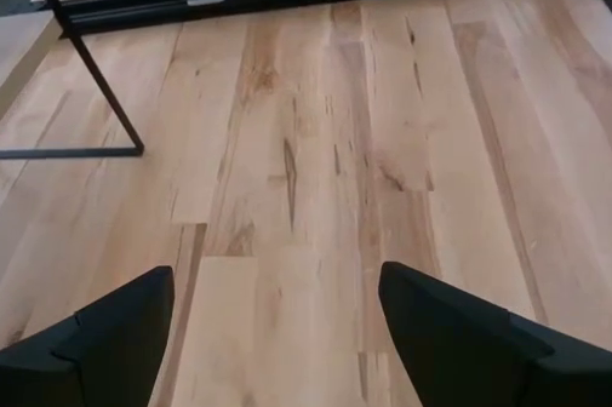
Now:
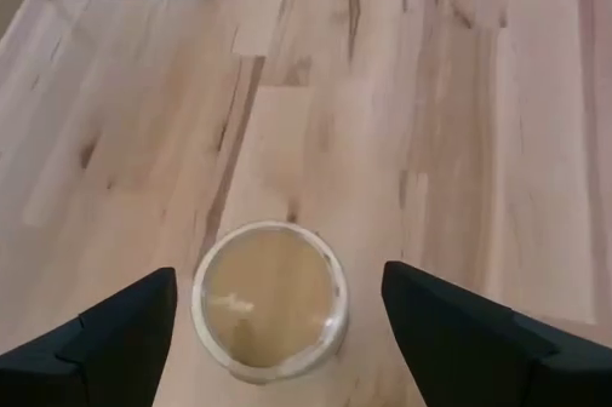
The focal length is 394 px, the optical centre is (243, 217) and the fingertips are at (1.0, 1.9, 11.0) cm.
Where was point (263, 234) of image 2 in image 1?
out of view
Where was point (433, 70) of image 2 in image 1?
[374, 236]
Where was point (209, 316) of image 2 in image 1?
out of view
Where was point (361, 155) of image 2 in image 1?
[315, 335]
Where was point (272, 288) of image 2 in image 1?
out of view
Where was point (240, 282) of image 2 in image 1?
out of view
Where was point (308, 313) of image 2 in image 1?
out of view
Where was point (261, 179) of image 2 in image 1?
[210, 370]
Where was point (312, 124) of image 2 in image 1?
[259, 300]
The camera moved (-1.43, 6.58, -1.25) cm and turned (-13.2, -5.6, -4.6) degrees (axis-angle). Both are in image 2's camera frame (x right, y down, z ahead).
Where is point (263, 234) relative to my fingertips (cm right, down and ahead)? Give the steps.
Same point in image 1: out of view, so can't triangulate
Estimated depth ≈ 15.3 cm
Right of the camera = (x - centre x) × depth / focal length = (263 - 243) × 15.3 / 394 = 0.8 cm
Down from the camera = (y - centre y) × depth / focal length = (234 - 217) × 15.3 / 394 = 0.7 cm
From the fingertips = (right, down, depth) - fingertips = (0.8, 0.7, 15.3) - (1.0, 1.9, 11.0) = (-0.2, -1.2, 4.3) cm
If I closed now, would that point be between the fingertips? no
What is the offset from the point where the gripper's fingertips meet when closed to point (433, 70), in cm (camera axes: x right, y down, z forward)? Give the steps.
Same point in image 1: (374, 236)
Lens distortion: small
Corrected for the turn = (374, 236) rotated by (13.2, 5.6, 4.6) degrees = (422, 156)
Parallax in y = 156 - 70 = 86 px
Pixels from centre = 156 - 217 = -61 px
Depth = (focal length × move down - pixels from centre × move ahead) / parallax = (394 × 6.58 - (-61) × (-1.25)) / 86 = (2592.52 - 76.25) / 86 = 2516.27 / 86 = 29.3 cm
Right of the camera ≈ 14.2 cm
Down from the camera ≈ -11.0 cm
From the fingertips = (right, down, depth) - fingertips = (14.2, -11.0, 29.3) - (1.0, 1.9, 11.0) = (13.2, -12.9, 18.3) cm
If I closed now, would that point be between the fingertips? no
